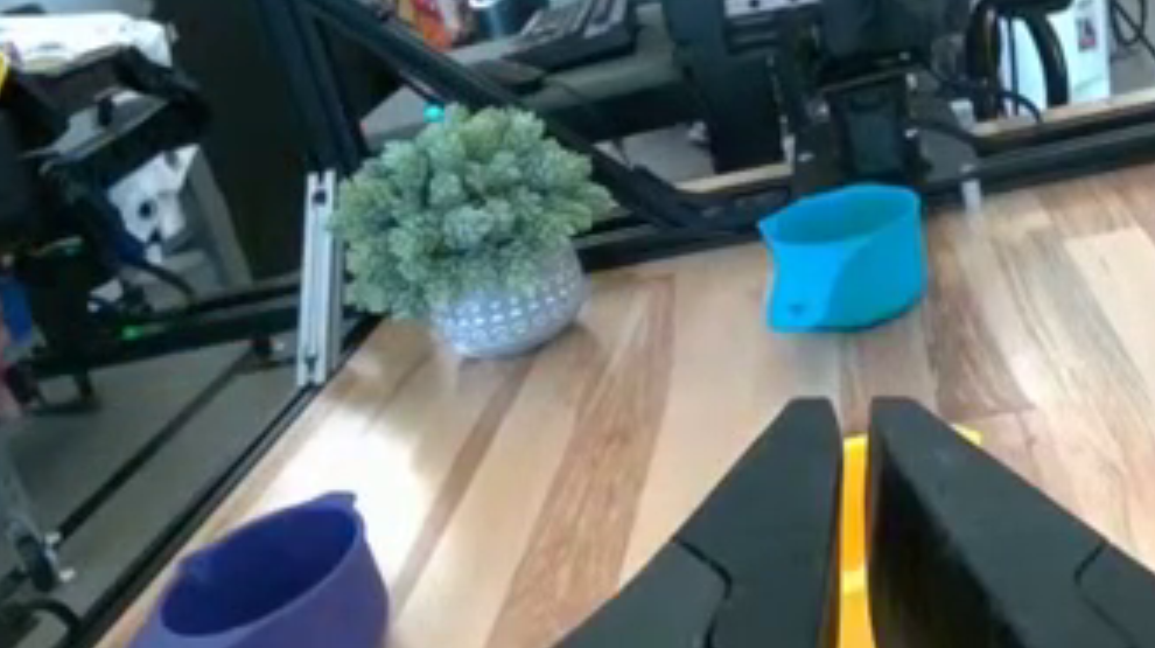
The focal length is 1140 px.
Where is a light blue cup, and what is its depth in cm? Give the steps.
Pixel: (845, 236)
Edge pixels: (774, 263), (920, 252)
Size in pixels = √((920 - 774)² + (263 - 252)²) = 146 px
Real size ≈ 7.9 cm
Distance = focal length × real size / size in pixels = 1140 × 7.9 / 146 = 61.7 cm
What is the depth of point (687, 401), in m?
0.567
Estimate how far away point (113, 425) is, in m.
3.789
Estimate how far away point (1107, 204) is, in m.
0.689
